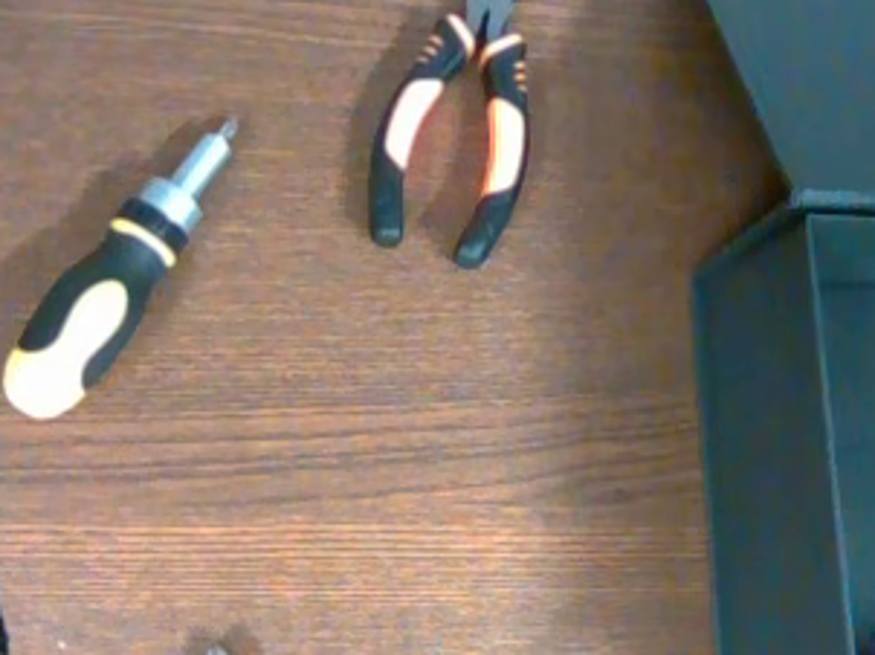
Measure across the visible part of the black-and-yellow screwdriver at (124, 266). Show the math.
Real span ≈ 11.7 cm
Endpoints: (21, 409), (229, 123)
Span in pixels = √((229 - 21)² + (409 - 123)²) = 354 px
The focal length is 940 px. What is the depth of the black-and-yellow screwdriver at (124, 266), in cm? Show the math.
Distance from the camera = focal length · real span / span in pixels = 940 · 11.7 / 354 = 31.1 cm
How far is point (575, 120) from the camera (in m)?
0.361
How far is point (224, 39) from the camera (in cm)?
35.3
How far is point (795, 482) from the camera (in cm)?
27.5
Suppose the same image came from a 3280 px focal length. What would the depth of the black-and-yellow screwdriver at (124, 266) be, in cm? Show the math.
Distance from the camera = focal length · real span / span in pixels = 3280 · 11.7 / 354 = 108.4 cm
